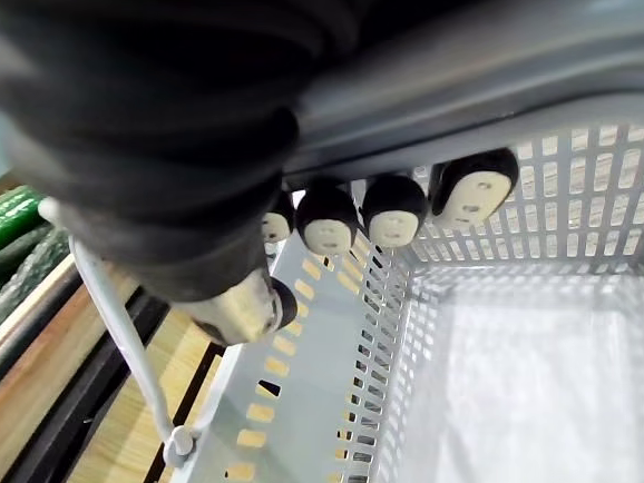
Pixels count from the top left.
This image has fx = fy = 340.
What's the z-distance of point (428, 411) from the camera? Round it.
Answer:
Looks like 30 cm.
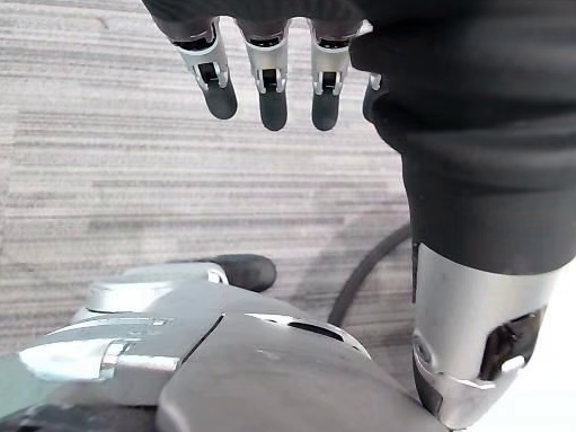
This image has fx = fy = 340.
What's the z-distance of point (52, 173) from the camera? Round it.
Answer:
Looks like 57 cm.
